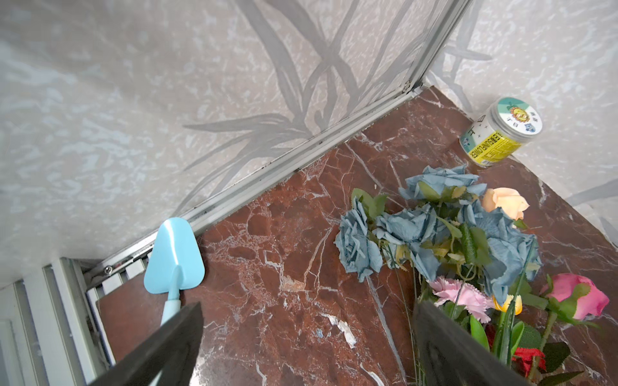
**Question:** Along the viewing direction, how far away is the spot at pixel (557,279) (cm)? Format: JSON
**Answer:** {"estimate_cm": 29.2}

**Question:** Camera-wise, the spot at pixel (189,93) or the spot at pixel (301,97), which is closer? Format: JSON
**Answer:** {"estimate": "spot at pixel (189,93)"}

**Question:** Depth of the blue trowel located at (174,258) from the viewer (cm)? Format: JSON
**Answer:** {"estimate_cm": 28.3}

